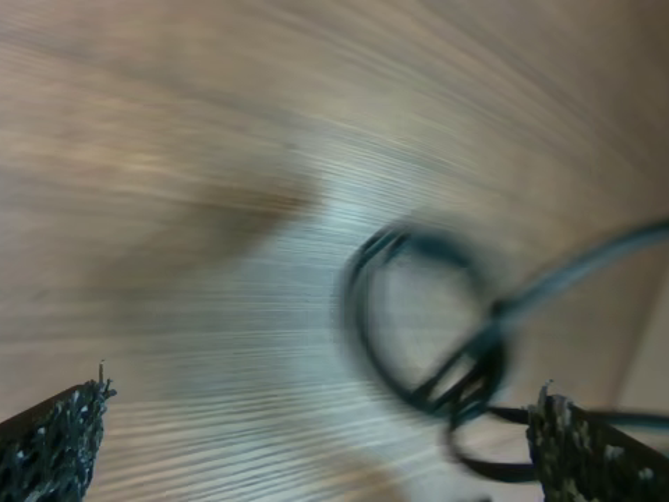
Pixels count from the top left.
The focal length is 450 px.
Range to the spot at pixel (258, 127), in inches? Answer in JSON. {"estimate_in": 10.0}
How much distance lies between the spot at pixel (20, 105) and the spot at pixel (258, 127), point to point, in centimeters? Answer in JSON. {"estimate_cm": 11.2}
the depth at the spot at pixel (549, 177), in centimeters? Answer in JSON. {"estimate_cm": 46.1}
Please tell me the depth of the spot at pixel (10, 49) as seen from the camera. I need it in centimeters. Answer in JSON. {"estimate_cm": 17.8}
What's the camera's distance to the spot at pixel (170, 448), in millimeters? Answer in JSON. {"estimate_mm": 280}
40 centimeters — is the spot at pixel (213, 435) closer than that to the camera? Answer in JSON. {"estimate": true}
